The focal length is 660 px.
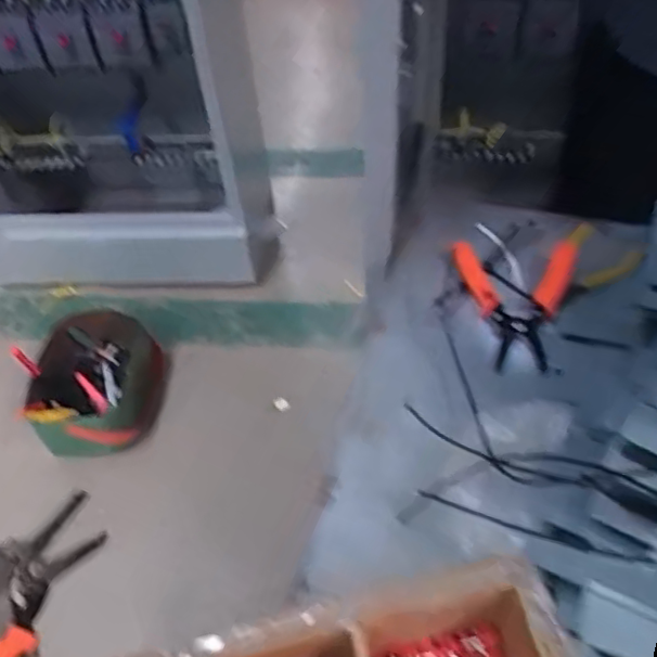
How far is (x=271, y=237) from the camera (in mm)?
1874

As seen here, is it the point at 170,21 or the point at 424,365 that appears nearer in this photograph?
the point at 424,365

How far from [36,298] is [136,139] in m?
0.484

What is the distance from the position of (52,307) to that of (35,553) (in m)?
1.459

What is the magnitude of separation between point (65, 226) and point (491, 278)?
1302 millimetres

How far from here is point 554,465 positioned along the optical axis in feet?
1.318

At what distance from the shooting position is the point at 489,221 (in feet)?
2.172

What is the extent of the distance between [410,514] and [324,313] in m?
1.084

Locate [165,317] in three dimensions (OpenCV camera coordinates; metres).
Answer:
(-0.399, -0.028, 1.616)

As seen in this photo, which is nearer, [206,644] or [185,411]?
[206,644]

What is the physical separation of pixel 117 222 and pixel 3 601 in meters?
1.443

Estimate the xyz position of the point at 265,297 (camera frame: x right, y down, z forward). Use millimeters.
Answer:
(-157, -76, 1634)

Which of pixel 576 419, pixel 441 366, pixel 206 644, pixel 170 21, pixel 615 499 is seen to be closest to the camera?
pixel 206 644

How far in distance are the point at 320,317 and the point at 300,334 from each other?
65 mm

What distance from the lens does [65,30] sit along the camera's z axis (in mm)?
1324

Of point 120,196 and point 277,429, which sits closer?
point 277,429

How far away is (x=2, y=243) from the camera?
1.598 m

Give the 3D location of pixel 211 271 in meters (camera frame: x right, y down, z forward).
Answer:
(-0.289, -0.141, 1.635)

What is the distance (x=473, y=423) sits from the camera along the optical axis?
508 mm

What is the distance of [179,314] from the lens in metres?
1.608

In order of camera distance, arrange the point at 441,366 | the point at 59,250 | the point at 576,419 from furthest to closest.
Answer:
the point at 59,250 → the point at 441,366 → the point at 576,419

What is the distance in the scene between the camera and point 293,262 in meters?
1.833

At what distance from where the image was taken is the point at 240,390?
148.0 centimetres
